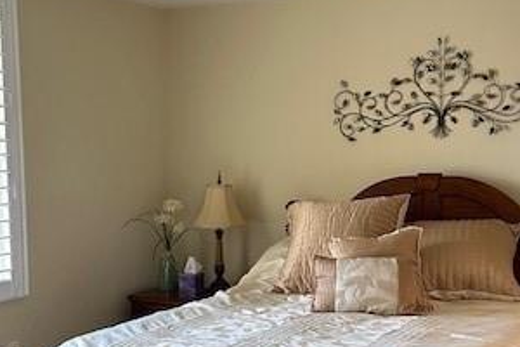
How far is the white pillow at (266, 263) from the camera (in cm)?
400.4
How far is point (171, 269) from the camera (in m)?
4.688
